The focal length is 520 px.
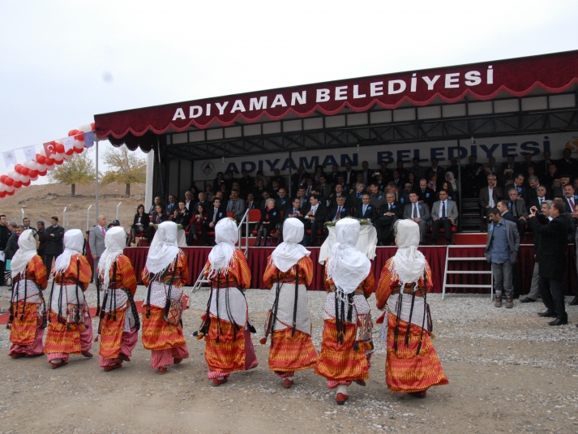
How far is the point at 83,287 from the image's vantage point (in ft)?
20.0

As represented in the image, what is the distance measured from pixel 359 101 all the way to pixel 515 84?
2910 millimetres

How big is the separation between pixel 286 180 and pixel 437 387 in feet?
37.1

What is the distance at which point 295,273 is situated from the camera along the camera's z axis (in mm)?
4993

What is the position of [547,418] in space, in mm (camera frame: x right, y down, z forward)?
(1983, 1548, 4008)

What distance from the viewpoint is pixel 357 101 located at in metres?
10.6

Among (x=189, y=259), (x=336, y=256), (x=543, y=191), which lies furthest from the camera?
(x=189, y=259)

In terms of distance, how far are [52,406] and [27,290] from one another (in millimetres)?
2228

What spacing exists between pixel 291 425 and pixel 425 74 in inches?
312

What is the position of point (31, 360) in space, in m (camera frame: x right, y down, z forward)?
(-3.13, 1.74, 6.29)

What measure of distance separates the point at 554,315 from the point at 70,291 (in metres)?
6.67

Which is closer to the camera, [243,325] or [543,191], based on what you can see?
[243,325]

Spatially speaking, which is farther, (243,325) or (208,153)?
(208,153)

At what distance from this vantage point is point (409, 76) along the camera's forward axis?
400 inches

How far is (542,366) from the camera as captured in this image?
547 cm

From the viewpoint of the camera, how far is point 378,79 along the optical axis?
34.3 ft

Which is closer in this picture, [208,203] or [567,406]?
[567,406]

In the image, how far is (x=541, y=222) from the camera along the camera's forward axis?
7.85m

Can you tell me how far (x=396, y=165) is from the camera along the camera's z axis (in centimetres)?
1460

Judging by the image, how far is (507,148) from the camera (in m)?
13.6

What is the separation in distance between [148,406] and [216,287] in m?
1.28

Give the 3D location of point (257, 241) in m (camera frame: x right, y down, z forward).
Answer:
(-0.78, 0.60, 12.78)

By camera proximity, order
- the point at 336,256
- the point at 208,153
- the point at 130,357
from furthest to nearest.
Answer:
the point at 208,153 → the point at 130,357 → the point at 336,256
